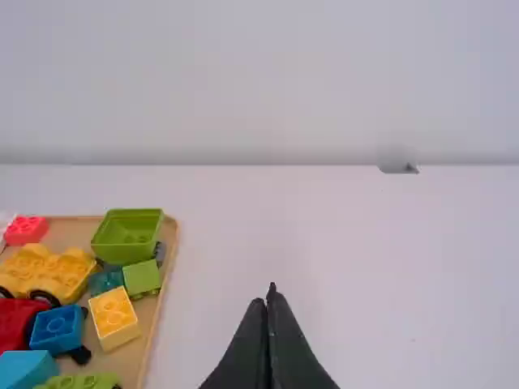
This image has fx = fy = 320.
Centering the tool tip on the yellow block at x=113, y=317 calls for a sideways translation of 13.5cm to the left.
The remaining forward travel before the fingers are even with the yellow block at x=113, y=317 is 13.2cm.
